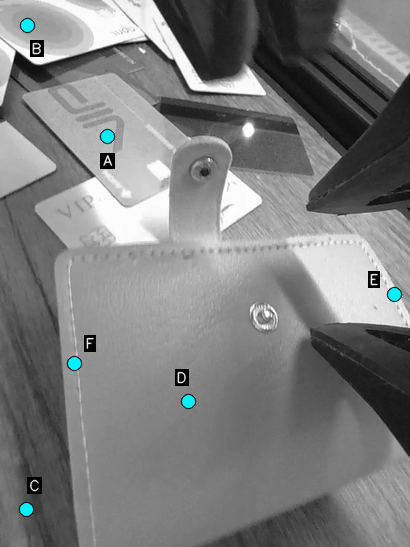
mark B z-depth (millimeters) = 187
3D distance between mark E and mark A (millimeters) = 141
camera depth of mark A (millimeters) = 159
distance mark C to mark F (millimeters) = 42
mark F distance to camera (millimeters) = 75
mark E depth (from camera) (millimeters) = 113
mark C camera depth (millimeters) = 83
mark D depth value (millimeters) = 78
